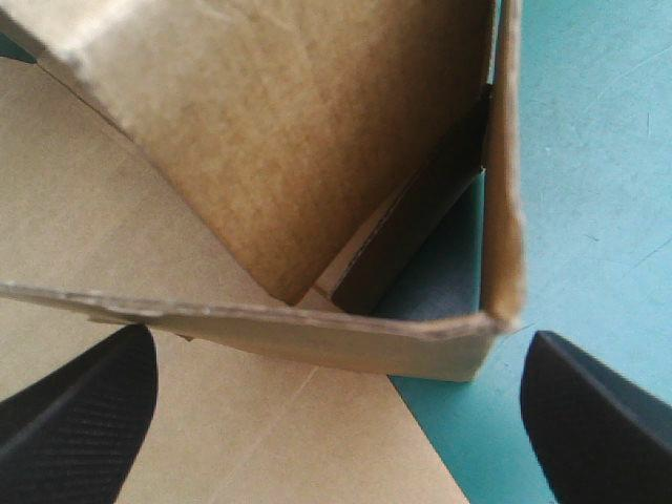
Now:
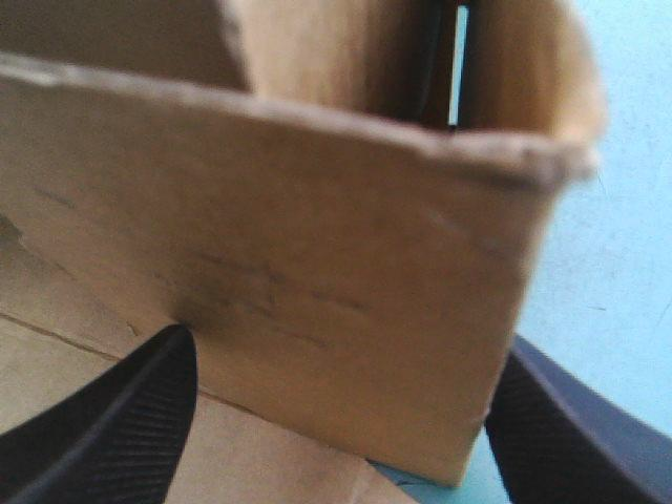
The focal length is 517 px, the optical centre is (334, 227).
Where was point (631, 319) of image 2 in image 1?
[616, 254]
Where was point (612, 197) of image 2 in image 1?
[652, 143]
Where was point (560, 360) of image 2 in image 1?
[539, 271]
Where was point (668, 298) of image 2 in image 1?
[658, 245]
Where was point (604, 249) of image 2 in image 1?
[621, 189]
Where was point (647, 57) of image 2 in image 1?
out of view
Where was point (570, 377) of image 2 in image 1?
on the gripper
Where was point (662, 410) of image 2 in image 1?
[607, 330]
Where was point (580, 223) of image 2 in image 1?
[610, 160]
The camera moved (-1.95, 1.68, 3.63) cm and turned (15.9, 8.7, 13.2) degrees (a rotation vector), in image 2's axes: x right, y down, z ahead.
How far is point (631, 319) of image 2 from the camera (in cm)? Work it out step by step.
Match in image 1: (616, 254)
Lens distortion: small
With the camera's turn undone = (616, 254) rotated by (-15.9, -8.7, -13.2) degrees = (544, 340)
Disparity in x = 544 - 631 = -87 px
Pixels from centre = 544 - 334 = 210 px
Depth = (focal length * move right - pixels from centre * move ahead) / disparity = (517 * (-1.95) - 210 * 3.63) / (-87) = (-1008.15 - 762.3) / (-87) = -1770.45 / (-87) = 20.4 cm
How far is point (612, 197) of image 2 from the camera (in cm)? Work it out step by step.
Match in image 1: (652, 143)
Lens distortion: small
With the camera's turn undone = (652, 143) rotated by (-15.9, -8.7, -13.2) degrees = (538, 232)
Disparity in x = 538 - 612 = -74 px
Pixels from centre = 538 - 334 = 204 px
Depth = (focal length * move right - pixels from centre * move ahead) / disparity = (517 * (-1.95) - 204 * 3.63) / (-74) = (-1008.15 - 740.52) / (-74) = -1748.67 / (-74) = 23.6 cm
